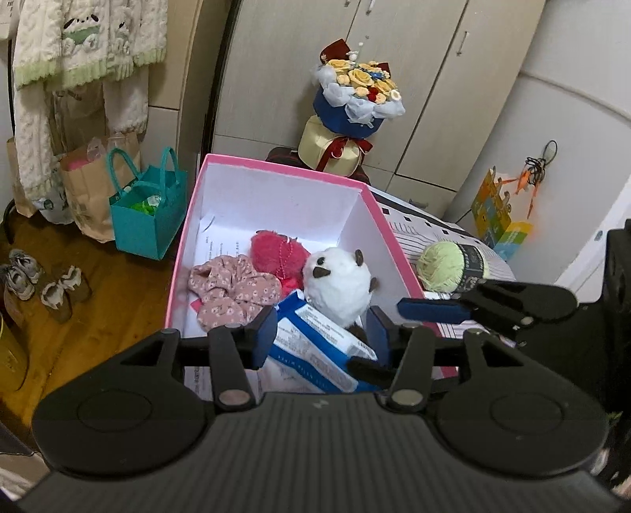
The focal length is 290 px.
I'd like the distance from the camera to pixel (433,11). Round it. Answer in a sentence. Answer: It's about 70 cm away.
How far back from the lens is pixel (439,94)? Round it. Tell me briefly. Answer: Looks like 92 cm.
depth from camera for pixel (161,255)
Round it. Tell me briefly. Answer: 90 cm or so.
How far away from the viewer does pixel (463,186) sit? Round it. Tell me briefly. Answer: 122 cm from the camera.
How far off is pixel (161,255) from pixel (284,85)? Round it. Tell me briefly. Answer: Roughly 70 cm.
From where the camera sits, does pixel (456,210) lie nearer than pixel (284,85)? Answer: nope
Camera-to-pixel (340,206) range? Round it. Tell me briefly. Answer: Roughly 39 cm from the viewpoint.
